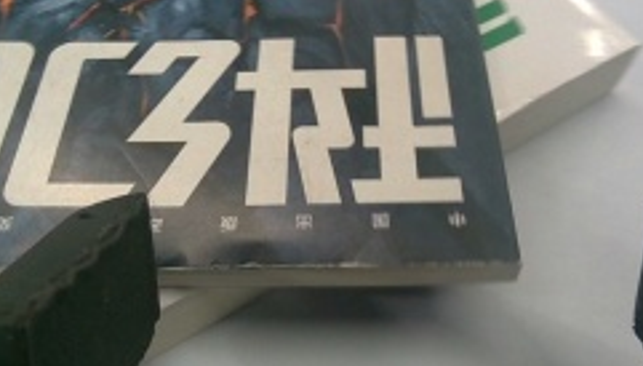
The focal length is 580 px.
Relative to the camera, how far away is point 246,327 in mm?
116

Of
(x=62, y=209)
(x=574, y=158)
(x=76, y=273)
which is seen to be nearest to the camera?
(x=76, y=273)

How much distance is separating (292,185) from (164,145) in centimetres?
2.4

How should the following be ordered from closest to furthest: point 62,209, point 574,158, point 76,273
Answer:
point 76,273, point 62,209, point 574,158

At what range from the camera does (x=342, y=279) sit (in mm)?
104

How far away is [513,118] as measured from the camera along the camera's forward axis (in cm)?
12.6

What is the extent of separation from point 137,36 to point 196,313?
0.192 feet

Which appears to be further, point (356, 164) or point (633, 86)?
point (633, 86)

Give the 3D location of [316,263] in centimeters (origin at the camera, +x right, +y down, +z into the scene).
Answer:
(-0.1, 1.4, 10.2)

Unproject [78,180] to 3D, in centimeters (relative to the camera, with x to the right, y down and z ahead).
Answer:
(-4.2, 0.0, 10.2)

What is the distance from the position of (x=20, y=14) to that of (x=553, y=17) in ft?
0.403

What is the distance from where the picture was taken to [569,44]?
0.443ft

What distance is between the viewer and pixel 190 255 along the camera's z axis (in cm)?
9.9

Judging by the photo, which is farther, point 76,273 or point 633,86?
point 633,86

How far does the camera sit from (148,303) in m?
0.083

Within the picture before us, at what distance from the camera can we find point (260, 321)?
4.60 inches

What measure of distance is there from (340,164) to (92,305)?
51 mm

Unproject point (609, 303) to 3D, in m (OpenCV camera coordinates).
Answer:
(0.059, 0.025, 0.115)

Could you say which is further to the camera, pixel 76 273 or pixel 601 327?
pixel 601 327

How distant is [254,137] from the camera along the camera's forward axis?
11.0 centimetres

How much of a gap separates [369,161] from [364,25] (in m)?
0.041

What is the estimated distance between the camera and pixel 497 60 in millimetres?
133

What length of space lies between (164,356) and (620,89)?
0.422 feet
